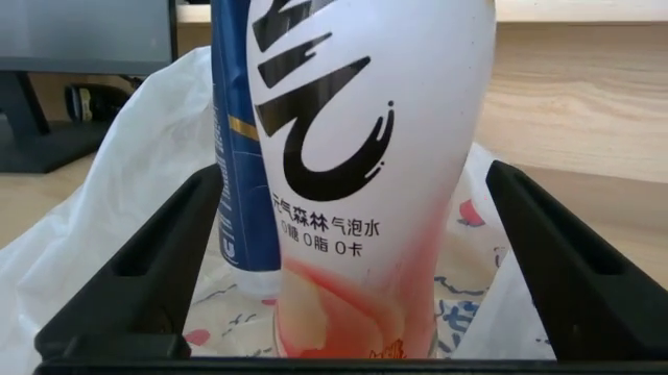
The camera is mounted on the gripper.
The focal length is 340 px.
distance camera to the surface at x=95, y=286: 69 mm
the surface at x=67, y=142 depth value: 448 mm
camera distance difference the surface at x=612, y=115 vs the surface at x=377, y=92: 296 mm
